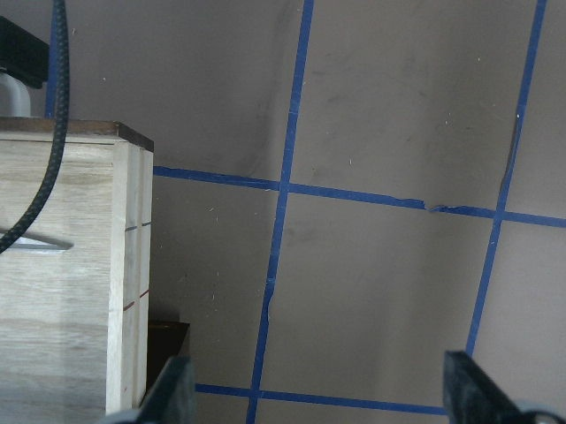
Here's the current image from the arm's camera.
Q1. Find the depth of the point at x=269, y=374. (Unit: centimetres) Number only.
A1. 45.4

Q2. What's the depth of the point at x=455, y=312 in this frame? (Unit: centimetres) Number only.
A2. 45.6

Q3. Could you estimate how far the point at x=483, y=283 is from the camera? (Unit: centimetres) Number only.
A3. 45.3

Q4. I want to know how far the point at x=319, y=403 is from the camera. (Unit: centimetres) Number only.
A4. 46.1

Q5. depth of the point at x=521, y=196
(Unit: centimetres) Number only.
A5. 44.1

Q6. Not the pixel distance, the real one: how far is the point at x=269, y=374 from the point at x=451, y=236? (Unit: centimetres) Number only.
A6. 24.9

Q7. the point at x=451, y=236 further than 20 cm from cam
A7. Yes

